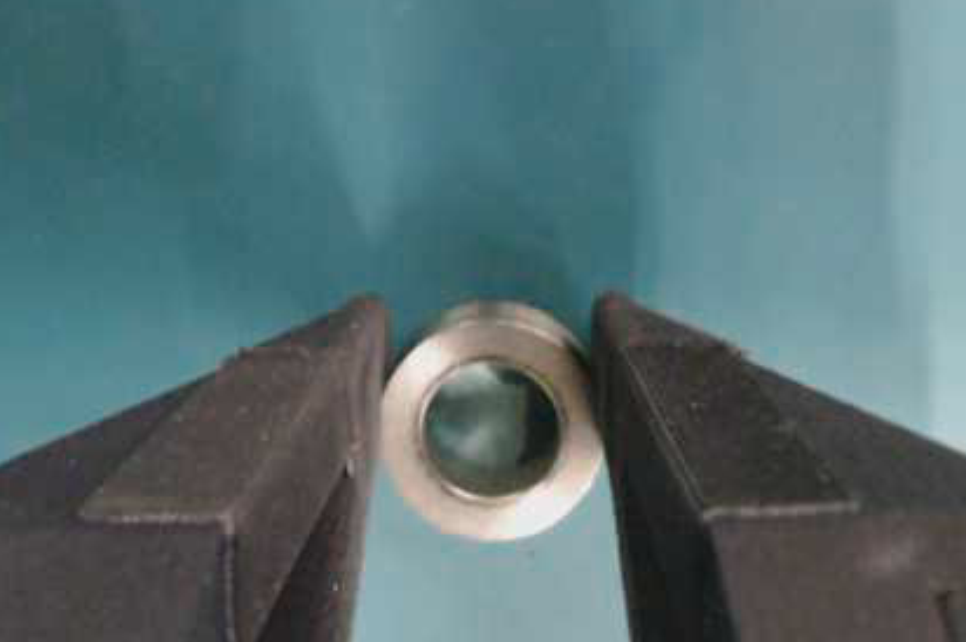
Question: distance camera the washer
Answer: approx. 0.158 meters

Question: Check whether the width of the washer is under 0.04 meters. (Y/N)
Answer: Y

